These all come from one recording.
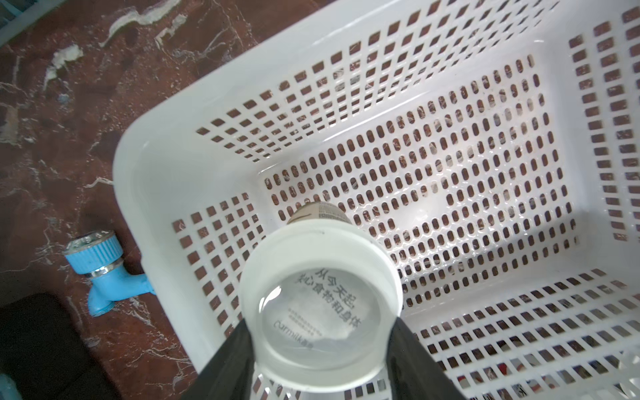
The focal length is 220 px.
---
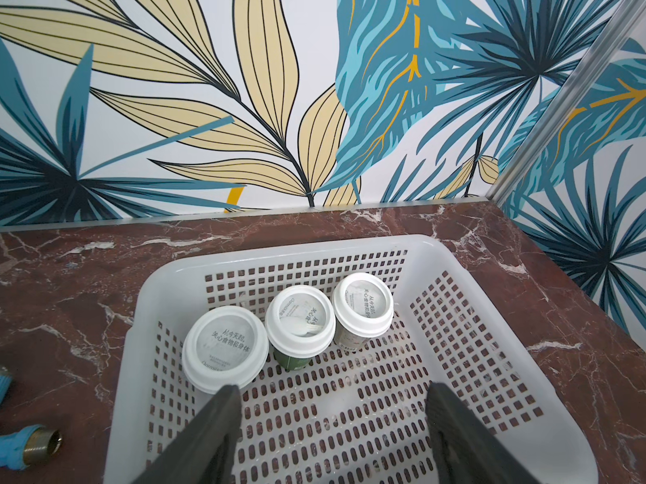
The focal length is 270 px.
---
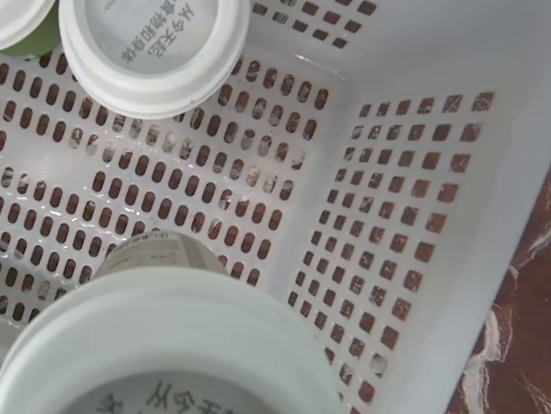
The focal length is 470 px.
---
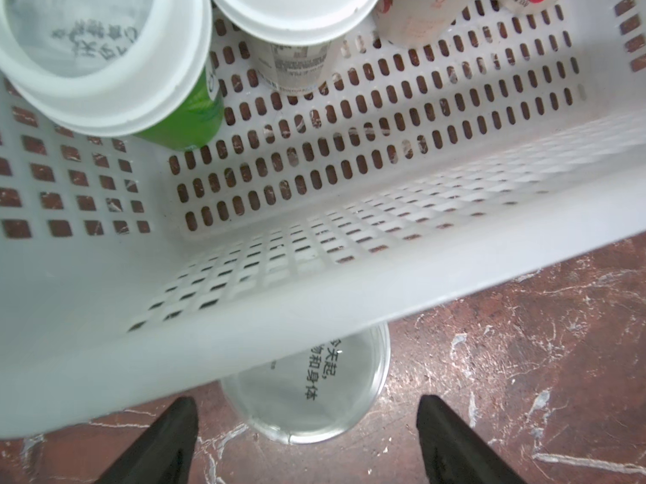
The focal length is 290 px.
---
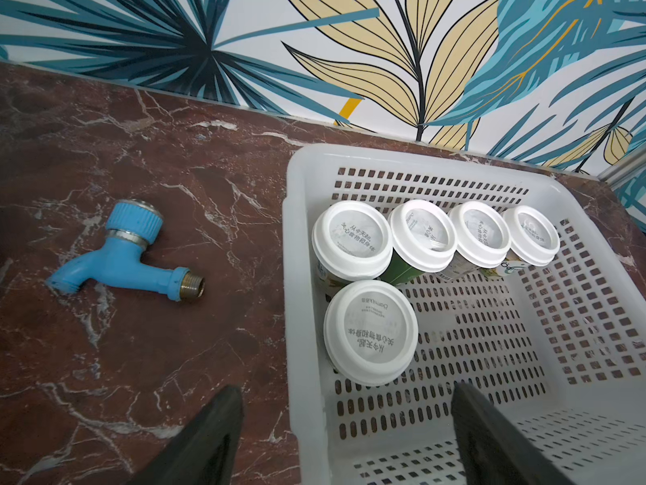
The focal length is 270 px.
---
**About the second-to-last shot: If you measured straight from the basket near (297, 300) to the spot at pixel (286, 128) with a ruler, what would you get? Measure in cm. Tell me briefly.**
~12.9 cm

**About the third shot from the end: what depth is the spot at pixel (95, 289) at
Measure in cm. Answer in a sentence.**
I'd say 8.1 cm.

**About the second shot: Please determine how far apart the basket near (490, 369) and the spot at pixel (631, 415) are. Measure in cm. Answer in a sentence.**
That's roughly 28.3 cm.

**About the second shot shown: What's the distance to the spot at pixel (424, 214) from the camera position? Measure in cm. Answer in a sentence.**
That's 58.8 cm.

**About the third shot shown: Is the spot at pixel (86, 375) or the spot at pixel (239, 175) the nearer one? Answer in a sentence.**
It's the spot at pixel (86, 375).

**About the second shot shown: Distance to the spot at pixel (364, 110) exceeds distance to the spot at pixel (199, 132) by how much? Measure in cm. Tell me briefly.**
About 6.4 cm.

